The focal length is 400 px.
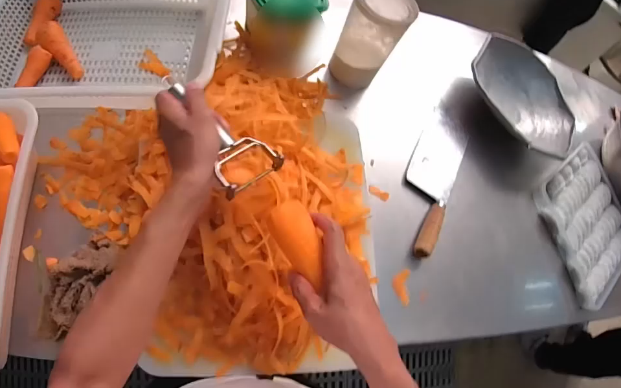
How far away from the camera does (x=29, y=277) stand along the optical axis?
0.48m

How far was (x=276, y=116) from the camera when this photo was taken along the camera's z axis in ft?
1.73

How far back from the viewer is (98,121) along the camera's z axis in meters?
0.58

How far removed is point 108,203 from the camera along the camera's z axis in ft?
1.79

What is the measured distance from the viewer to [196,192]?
1.224 ft

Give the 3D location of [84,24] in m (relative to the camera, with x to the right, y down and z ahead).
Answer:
(-0.434, -0.369, 0.664)

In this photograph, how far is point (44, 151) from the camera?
0.55 metres

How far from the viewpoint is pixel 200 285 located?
0.50 meters

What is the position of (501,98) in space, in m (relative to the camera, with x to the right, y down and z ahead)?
(0.456, -0.238, 0.849)

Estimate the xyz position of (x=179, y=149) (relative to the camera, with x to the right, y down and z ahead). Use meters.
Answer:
(-0.128, -0.046, 0.380)

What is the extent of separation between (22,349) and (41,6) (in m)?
0.64

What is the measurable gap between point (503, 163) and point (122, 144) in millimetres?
724

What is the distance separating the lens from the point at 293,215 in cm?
39.4

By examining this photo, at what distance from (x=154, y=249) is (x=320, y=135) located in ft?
1.18

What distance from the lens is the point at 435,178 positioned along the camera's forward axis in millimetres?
698
